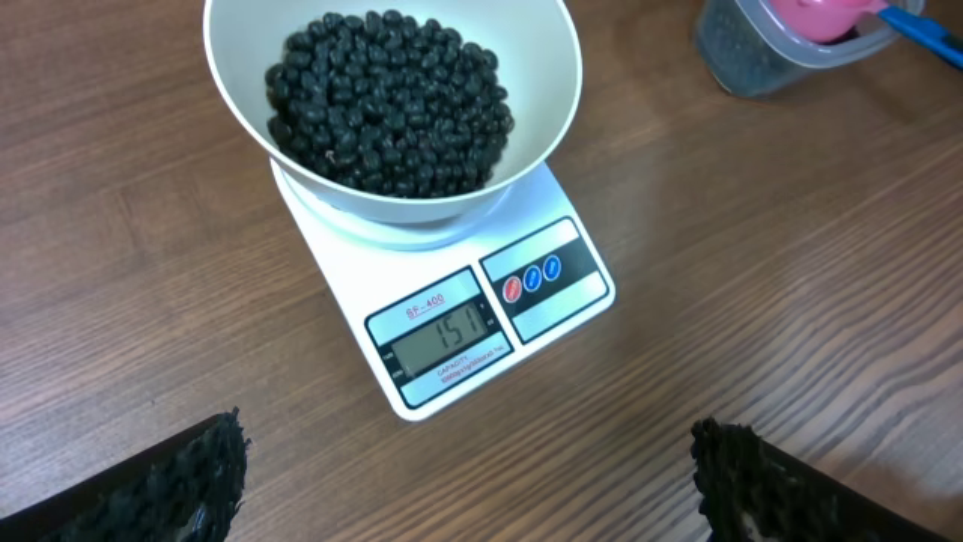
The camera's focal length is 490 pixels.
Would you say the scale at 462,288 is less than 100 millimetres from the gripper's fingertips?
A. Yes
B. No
B
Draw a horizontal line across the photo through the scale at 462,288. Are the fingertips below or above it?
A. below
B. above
A
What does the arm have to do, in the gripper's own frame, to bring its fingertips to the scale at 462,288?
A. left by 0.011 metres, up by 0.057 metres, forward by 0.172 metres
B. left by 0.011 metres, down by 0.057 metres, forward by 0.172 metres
B
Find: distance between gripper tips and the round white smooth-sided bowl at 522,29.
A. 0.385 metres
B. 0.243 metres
B
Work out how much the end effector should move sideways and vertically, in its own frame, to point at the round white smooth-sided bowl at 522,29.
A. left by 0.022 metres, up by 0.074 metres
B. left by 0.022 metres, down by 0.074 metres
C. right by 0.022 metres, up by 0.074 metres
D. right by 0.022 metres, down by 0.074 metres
C
